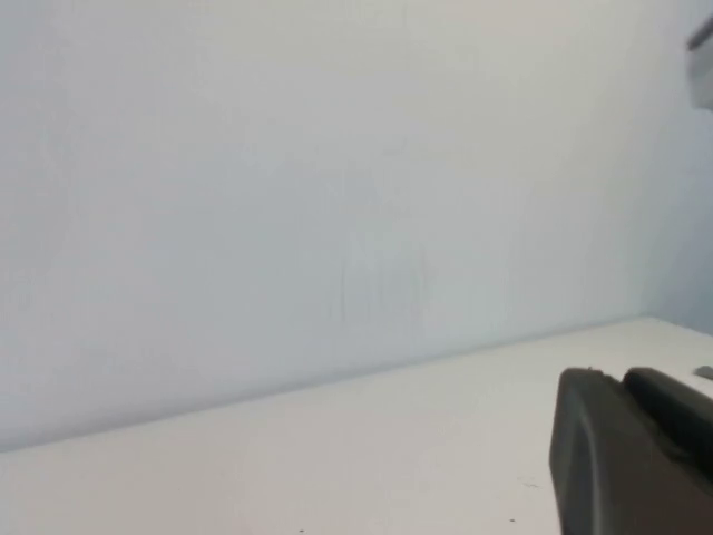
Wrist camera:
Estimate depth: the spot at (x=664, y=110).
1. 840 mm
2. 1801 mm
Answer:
1
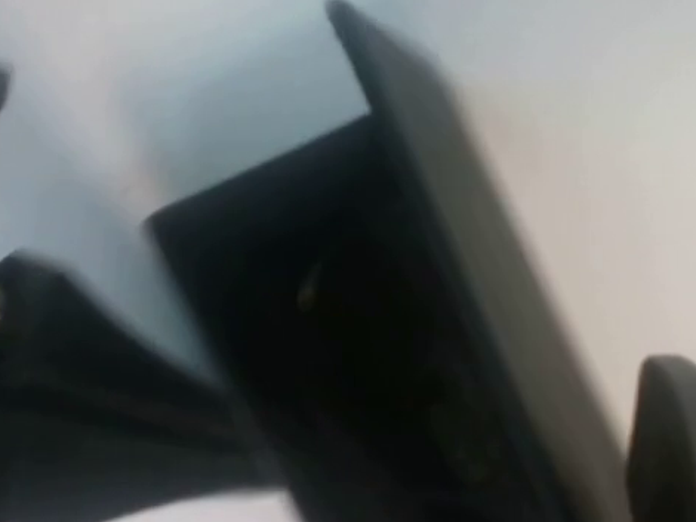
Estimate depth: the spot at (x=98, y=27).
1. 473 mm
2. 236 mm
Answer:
2
